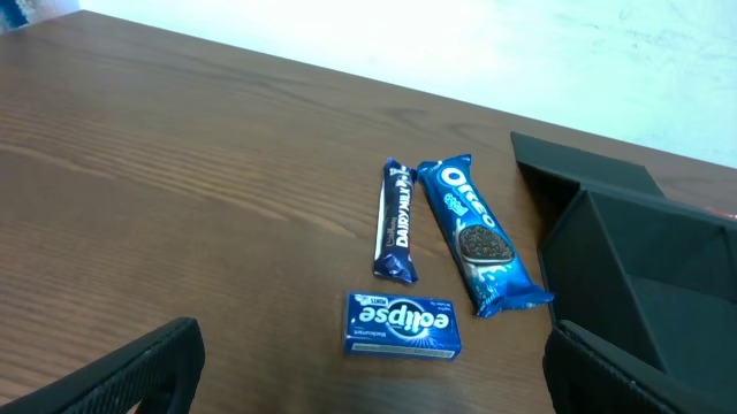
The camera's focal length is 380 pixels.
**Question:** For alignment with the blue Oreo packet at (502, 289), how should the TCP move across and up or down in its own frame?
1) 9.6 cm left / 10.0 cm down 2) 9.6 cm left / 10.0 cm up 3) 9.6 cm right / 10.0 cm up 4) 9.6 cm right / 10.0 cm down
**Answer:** 4

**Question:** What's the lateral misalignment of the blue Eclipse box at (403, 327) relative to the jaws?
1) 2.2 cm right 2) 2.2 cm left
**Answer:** 1

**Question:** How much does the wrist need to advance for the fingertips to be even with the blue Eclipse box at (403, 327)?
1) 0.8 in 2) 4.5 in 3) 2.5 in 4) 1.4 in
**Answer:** 2

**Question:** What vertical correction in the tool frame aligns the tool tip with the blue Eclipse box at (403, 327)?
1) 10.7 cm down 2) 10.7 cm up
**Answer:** 1

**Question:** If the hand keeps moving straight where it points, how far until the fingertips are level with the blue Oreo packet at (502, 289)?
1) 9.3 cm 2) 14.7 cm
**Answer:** 2

